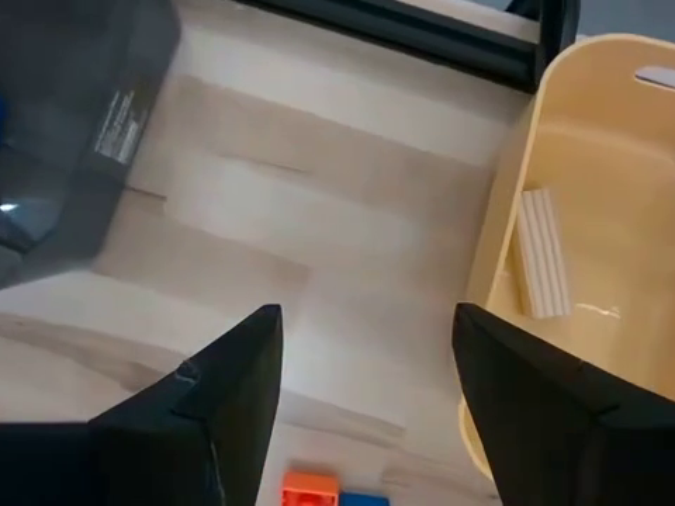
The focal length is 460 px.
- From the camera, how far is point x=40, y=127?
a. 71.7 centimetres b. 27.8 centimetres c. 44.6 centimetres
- b
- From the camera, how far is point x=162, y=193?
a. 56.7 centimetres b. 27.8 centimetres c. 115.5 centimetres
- b
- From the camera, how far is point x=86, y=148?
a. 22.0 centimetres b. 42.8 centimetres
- a
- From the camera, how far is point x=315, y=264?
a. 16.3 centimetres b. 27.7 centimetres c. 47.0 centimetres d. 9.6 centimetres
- b
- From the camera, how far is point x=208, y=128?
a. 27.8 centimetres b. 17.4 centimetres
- a
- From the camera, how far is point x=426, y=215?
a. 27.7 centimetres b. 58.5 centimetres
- a
